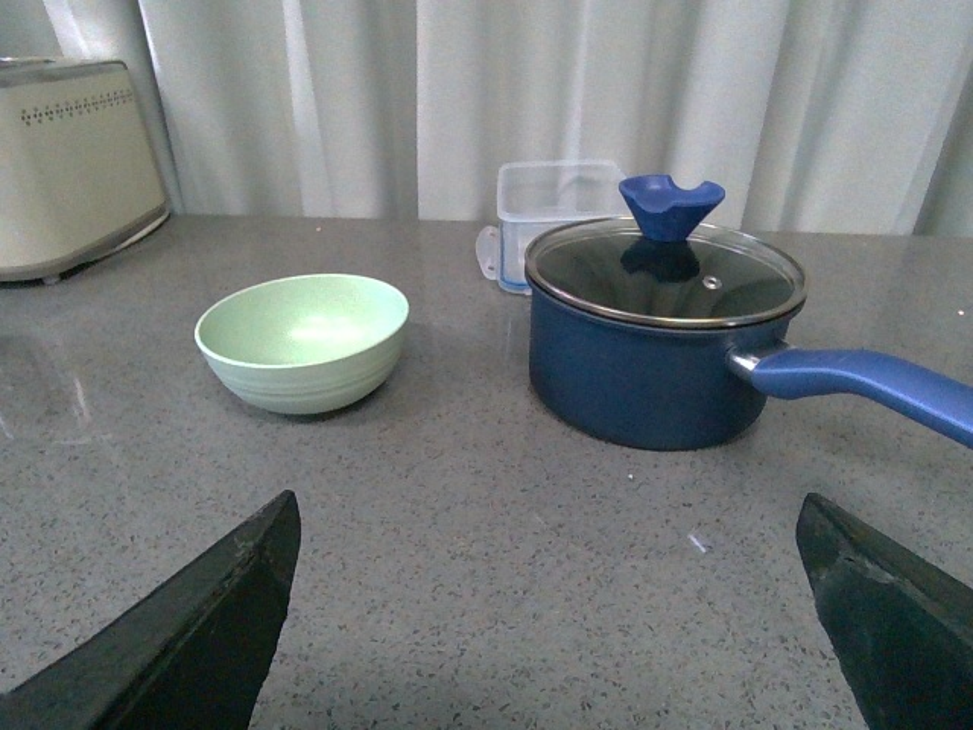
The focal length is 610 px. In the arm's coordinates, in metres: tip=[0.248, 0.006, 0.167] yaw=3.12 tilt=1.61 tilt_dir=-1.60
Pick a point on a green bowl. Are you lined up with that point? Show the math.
Green bowl: pixel (309, 342)
Spot straight below the gripper: below the image
Offset right in the image ≈ -0.144 m
Offset up in the image ≈ 0.330 m
Image right, in the arm's axes = (cos(yaw), sin(yaw)) = (cos(3.12), sin(3.12)) = (-1.000, 0.022)
Image up, in the arm's axes = (-sin(yaw), cos(yaw)) = (-0.022, -1.000)
Move = offset right × image right + offset up × image up = -0.144 × (-1.000, 0.022) + 0.330 × (-0.022, -1.000) = (0.137, -0.333) m
New position = tip + move = (0.248, 0.006) + (0.137, -0.333) = (0.385, -0.327) m
Length of the move = √(0.137² + (-0.333)²) = 0.360 m
Lined up (within 0.02 m)? 0.360 ≥ 0.02, so no
